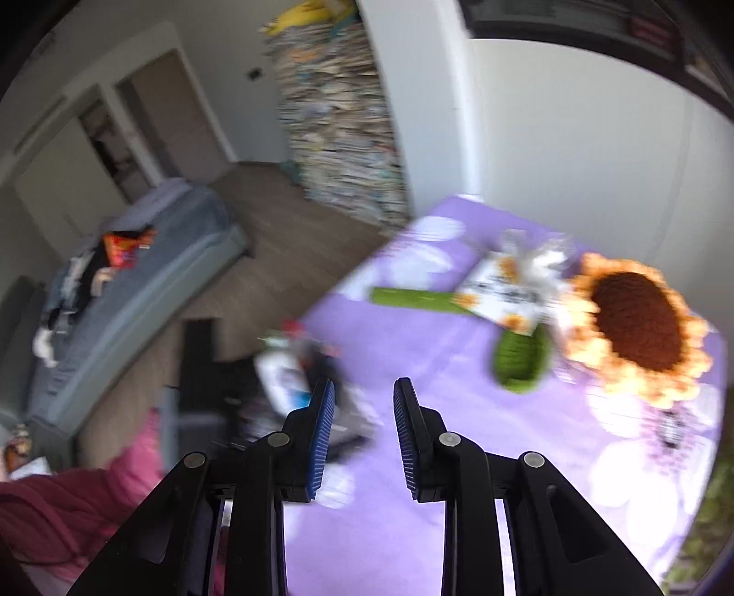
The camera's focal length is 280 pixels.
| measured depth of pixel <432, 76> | 50.1cm. |
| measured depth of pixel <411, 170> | 82.1cm. |
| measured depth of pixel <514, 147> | 55.7cm. |
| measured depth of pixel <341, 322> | 37.1cm. |
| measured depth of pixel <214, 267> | 136.7cm. |
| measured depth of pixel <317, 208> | 166.8cm. |
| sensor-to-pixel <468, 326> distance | 31.8cm. |
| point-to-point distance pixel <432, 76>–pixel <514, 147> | 27.5cm. |
